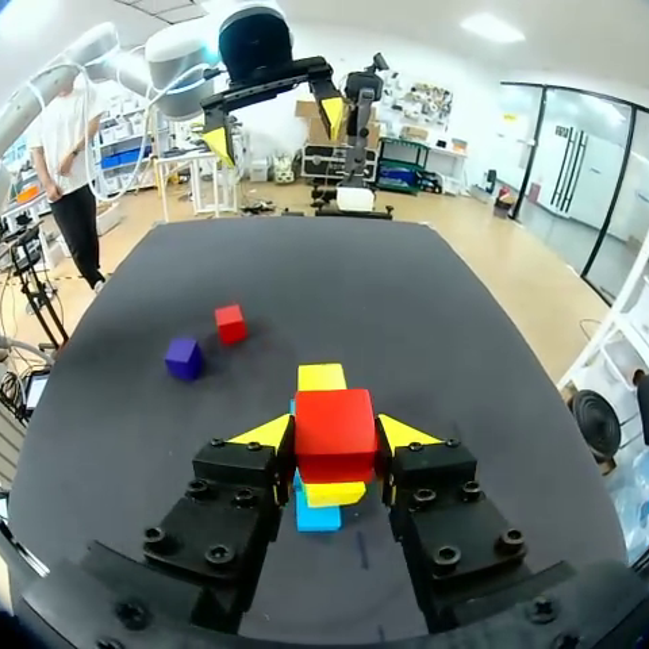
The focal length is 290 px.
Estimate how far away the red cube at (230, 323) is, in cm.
32.9
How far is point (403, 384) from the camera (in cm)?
29.8
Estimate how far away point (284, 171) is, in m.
3.352
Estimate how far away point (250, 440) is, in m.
0.080
